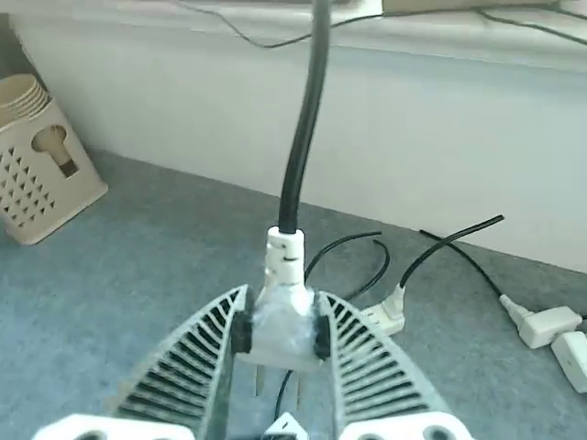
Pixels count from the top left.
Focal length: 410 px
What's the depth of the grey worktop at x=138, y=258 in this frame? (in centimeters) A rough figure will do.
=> 52 cm
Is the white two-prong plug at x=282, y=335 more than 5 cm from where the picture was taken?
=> yep
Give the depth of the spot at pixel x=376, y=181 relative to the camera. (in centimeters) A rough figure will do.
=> 50 cm
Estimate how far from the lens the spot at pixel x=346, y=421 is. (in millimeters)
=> 81 mm
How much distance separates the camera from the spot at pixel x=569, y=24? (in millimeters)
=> 289 mm
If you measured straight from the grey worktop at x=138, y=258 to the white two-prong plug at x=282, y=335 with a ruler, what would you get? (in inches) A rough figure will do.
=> 18 in
